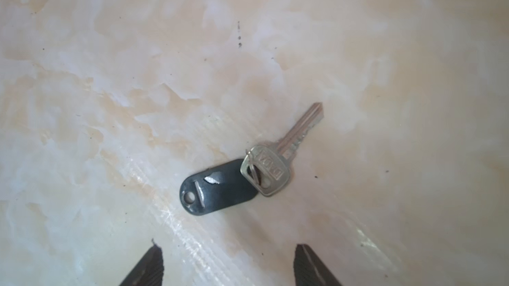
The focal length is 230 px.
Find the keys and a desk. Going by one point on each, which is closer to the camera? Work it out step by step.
Keys: pixel (226, 189), depth ≈ 12.9 cm
Desk: pixel (38, 73), depth ≈ 17.0 cm
Comparison: 12.9 < 17.0
Closer: keys
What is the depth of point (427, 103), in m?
0.110
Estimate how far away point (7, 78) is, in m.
0.177
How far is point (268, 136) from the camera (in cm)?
12.7
